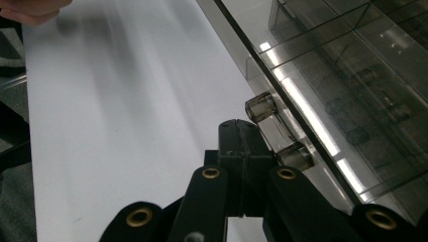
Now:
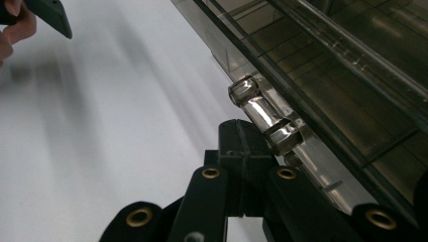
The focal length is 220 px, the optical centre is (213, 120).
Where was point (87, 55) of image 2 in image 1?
[137, 14]
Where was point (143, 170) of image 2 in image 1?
[197, 134]
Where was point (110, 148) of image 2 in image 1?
[162, 109]
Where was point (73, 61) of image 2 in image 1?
[122, 18]
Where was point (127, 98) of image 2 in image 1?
[180, 62]
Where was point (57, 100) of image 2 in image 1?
[106, 56]
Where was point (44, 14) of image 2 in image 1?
moved
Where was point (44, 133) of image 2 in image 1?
[94, 87]
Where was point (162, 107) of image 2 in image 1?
[216, 75]
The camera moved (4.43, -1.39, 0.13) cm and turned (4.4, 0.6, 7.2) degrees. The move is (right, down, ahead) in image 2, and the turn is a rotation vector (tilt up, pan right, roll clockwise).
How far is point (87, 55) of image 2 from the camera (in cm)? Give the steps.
Same point in image 1: (137, 14)
Lens distortion: small
Corrected for the turn = (137, 14) rotated by (-4.4, -0.6, -7.2) degrees = (126, 44)
Shift in x = 126 - 87 = 39 px
Pixels from centre = 126 - 213 = -87 px
Depth = (focal length * move right - pixels from centre * move ahead) / shift = (220 * 4.43 - (-87) * 0.13) / 39 = (974.6 - (-11.31)) / 39 = 985.91 / 39 = 25.3 cm
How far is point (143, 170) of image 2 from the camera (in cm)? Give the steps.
Same point in image 1: (197, 134)
Lens distortion: small
Corrected for the turn = (197, 134) rotated by (-4.4, -0.6, -7.2) degrees = (198, 153)
Shift in x = 198 - 143 = 55 px
Pixels from centre = 198 - 213 = -15 px
Depth = (focal length * move right - pixels from centre * move ahead) / shift = (220 * 4.43 - (-15) * 0.13) / 55 = (974.6 - (-1.95)) / 55 = 976.55 / 55 = 17.8 cm
